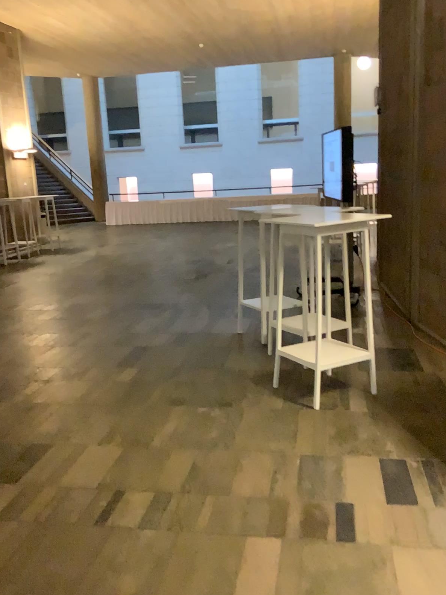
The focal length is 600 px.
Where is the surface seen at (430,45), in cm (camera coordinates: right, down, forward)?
(163, -198, 473)

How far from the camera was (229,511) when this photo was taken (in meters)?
2.71

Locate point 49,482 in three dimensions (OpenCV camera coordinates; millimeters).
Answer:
(-877, 936, 3014)

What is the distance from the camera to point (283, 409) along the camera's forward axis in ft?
12.6

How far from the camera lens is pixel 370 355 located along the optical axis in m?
3.98

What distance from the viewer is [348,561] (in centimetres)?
232

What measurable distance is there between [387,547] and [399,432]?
1122 mm

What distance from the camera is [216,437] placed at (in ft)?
11.4

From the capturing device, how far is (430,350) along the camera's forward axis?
4.85 m

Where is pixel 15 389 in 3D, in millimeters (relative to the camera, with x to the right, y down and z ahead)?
(-1508, 671, 4332)

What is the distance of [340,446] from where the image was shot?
3298 millimetres

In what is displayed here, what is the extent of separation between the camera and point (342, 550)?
2391 millimetres

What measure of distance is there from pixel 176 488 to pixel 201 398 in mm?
1171

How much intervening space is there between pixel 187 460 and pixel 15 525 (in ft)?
3.05

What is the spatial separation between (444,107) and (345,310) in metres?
1.72

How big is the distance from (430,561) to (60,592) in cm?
140

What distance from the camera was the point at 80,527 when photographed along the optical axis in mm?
2616
